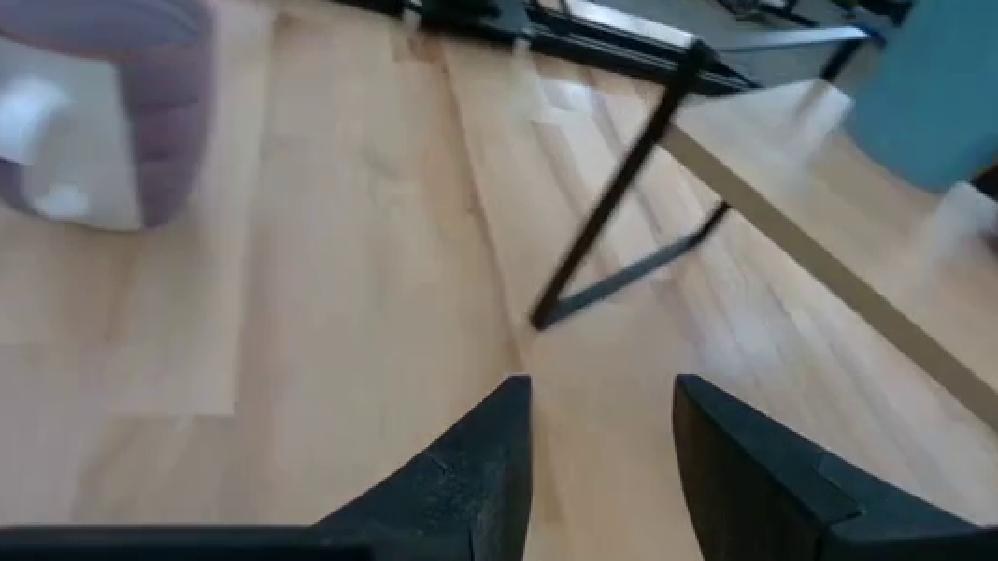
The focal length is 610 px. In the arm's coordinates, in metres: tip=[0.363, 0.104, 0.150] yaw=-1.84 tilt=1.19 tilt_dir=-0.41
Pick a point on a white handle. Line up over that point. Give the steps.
White handle: pixel (27, 103)
Spot straight below the gripper: below the picture
Error right in the picture ≈ -0.183 m
Error up in the picture ≈ 0.135 m
Picture right, in the arm's axes = (cos(yaw), sin(yaw)) = (cos(-1.84), sin(-1.84)) = (-0.266, -0.964)
Picture up, in the arm's axes = (-sin(yaw), cos(yaw)) = (0.964, -0.266)
Move = error right · picture right + error up · picture up = -0.183 · (-0.266, -0.964) + 0.135 · (0.964, -0.266) = (0.179, 0.141) m
New position = tip + move = (0.363, 0.104) + (0.179, 0.141) = (0.542, 0.245) m
Distance to move = √(0.179² + 0.141²) = 0.228 m
Lined up before the move (within 0.02 m)? 0.228 ≥ 0.02, so no
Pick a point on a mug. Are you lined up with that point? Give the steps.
Mug: pixel (131, 109)
Spot straight below the gripper: below the picture
Error right in the picture ≈ -0.158 m
Error up in the picture ≈ 0.156 m
Picture right, in the arm's axes = (cos(yaw), sin(yaw)) = (cos(-1.84), sin(-1.84)) = (-0.266, -0.964)
Picture up, in the arm's axes = (-sin(yaw), cos(yaw)) = (0.964, -0.266)
Move = error right · picture right + error up · picture up = -0.158 · (-0.266, -0.964) + 0.156 · (0.964, -0.266) = (0.192, 0.111) m
New position = tip + move = (0.363, 0.104) + (0.192, 0.111) = (0.555, 0.215) m
Distance to move = √(0.192² + 0.111²) = 0.222 m
Lined up (within 0.02 m)? 0.222 ≥ 0.02, so no
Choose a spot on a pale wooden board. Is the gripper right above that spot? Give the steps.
Pale wooden board: pixel (896, 244)
Spot straight below the gripper: below the picture
Error right in the picture ≈ 0.155 m
Error up in the picture ≈ 0.137 m
Picture right, in the arm's axes = (cos(yaw), sin(yaw)) = (cos(-1.84), sin(-1.84)) = (-0.266, -0.964)
Picture up, in the arm's axes = (-sin(yaw), cos(yaw)) = (0.964, -0.266)
Move = error right · picture right + error up · picture up = 0.155 · (-0.266, -0.964) + 0.137 · (0.964, -0.266) = (0.091, -0.186) m
New position = tip + move = (0.363, 0.104) + (0.091, -0.186) = (0.454, -0.082) m
Distance to move = √(0.091² + (-0.186)²) = 0.207 m
Lined up (within 0.02 m)? 0.207 ≥ 0.02, so no
